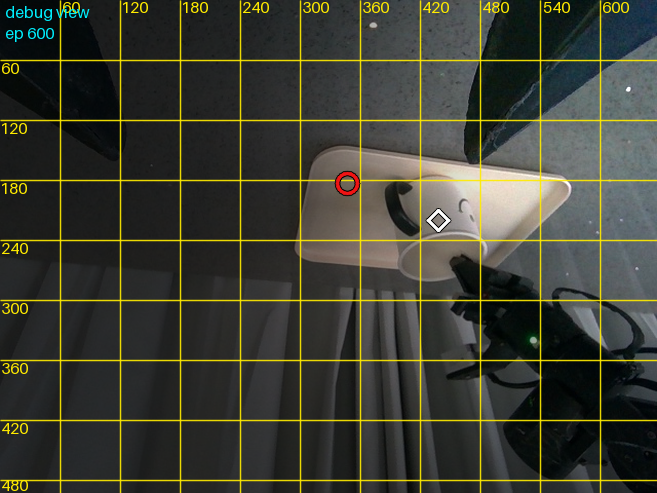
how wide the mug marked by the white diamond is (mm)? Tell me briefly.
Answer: About 86 mm, judging by the image.
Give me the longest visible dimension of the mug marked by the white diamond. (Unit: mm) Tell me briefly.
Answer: Roughly 122 mm.
